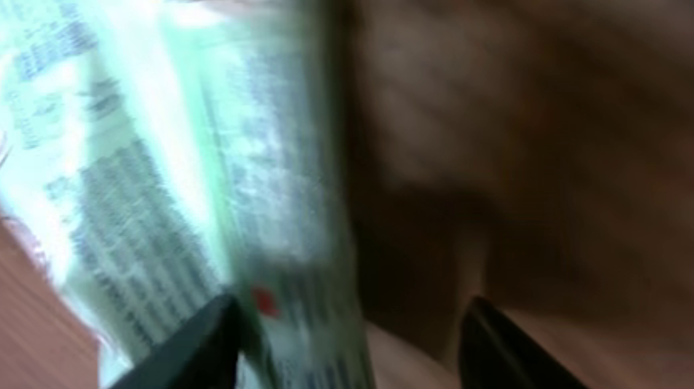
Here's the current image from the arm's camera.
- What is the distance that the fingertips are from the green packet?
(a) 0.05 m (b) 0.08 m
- (b) 0.08 m
